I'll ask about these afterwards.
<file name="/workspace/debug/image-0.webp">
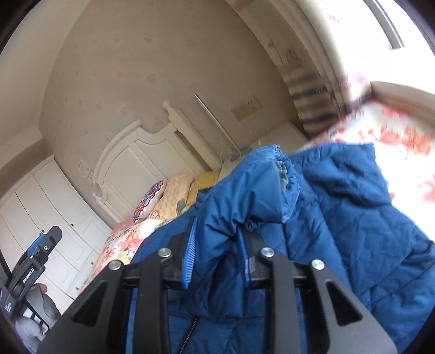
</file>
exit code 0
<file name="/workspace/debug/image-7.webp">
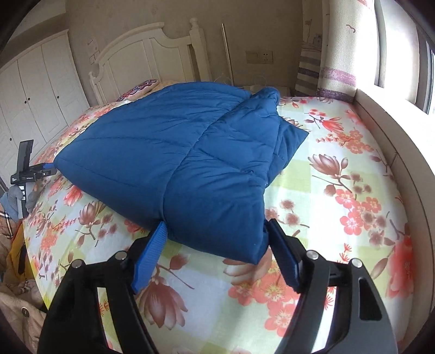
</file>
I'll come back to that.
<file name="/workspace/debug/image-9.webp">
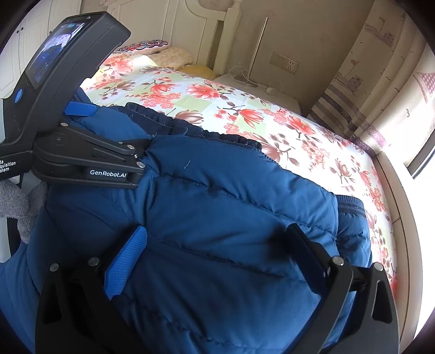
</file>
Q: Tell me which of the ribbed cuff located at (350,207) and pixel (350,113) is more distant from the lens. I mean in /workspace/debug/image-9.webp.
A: Seen from the camera, of the ribbed cuff located at (350,207) and pixel (350,113) the further one is pixel (350,113).
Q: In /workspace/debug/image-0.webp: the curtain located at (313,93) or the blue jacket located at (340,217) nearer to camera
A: Weighing the curtain located at (313,93) against the blue jacket located at (340,217) for camera distance, the nearer is the blue jacket.
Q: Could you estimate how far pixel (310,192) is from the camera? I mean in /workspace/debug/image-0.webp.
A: Looking through the camera, pixel (310,192) is about 187 mm away.
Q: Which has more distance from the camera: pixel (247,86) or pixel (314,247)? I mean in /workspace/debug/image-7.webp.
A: Of pixel (314,247) and pixel (247,86), the more remote from the camera is pixel (247,86).
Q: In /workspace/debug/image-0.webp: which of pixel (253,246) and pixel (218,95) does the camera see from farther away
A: In terms of distance to the camera, between pixel (253,246) and pixel (218,95) the larger belongs to pixel (218,95).
